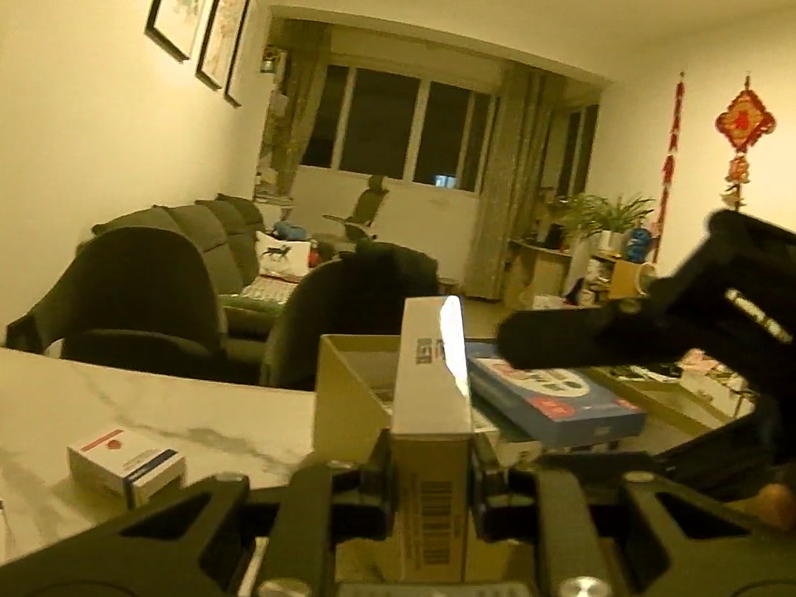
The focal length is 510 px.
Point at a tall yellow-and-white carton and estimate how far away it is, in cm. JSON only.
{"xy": [434, 379], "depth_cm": 13.4}
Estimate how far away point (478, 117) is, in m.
5.012
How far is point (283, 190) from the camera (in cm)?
464.8
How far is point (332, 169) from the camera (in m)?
4.840
